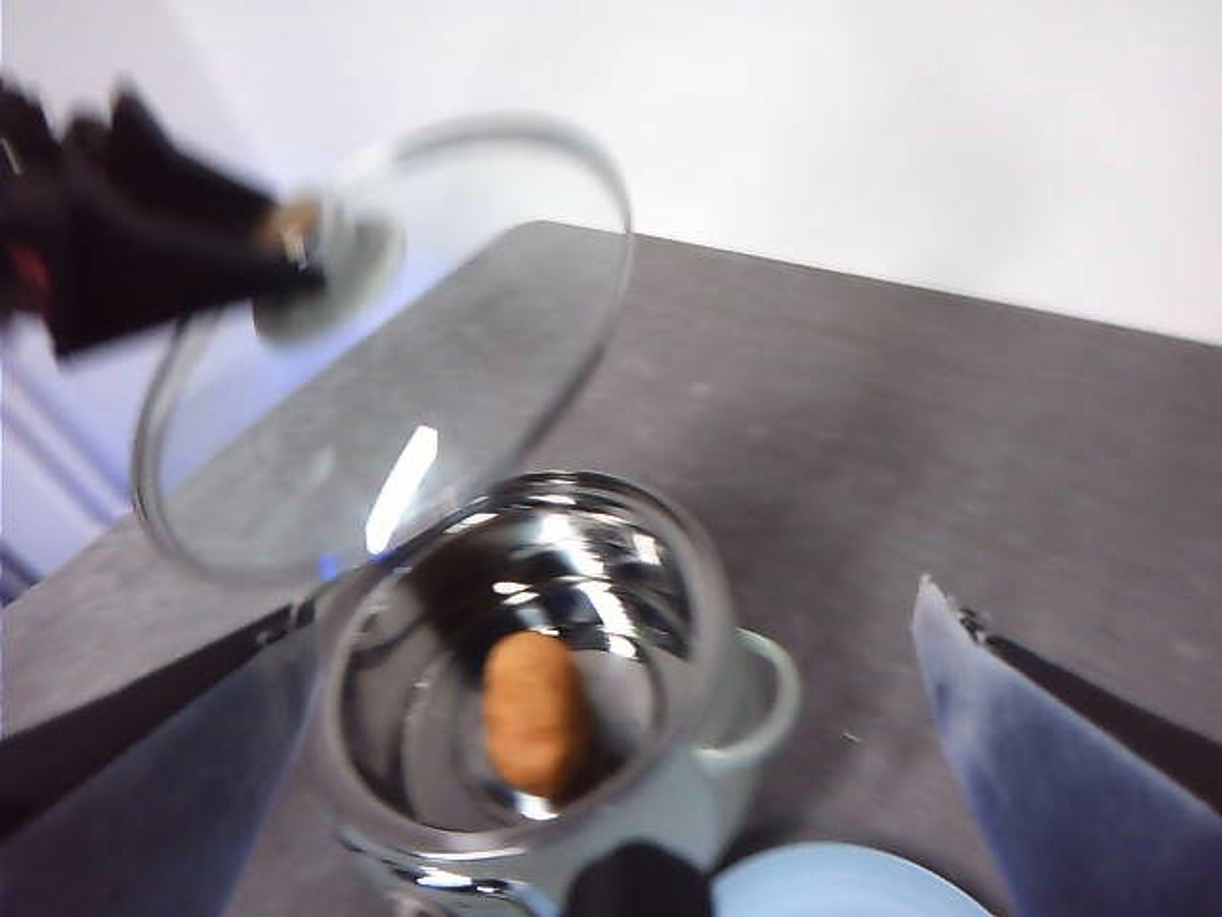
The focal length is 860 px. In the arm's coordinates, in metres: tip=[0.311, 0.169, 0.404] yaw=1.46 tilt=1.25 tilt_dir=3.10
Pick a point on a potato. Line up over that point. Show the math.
Potato: at (531, 713)
Spot straight below the gripper: below the image
Error right in the image ≈ -0.101 m
Error up in the image ≈ 0.178 m
Image right, in the arm's axes = (cos(yaw), sin(yaw)) = (cos(1.46), sin(1.46)) = (0.111, 0.994)
Image up, in the arm's axes = (-sin(yaw), cos(yaw)) = (-0.994, 0.111)
Move = error right * image right + error up * image up = -0.101 * (0.111, 0.994) + 0.178 * (-0.994, 0.111) = (-0.188, -0.081) m
Target = tip + move = (0.311, 0.169) + (-0.188, -0.081) = (0.123, 0.088) m
Distance to move = sqrt((-0.188)^2 + (-0.081)^2) = 0.205 m
Lined up to begin with (within 0.02 m)? 0.205 >= 0.02, so no
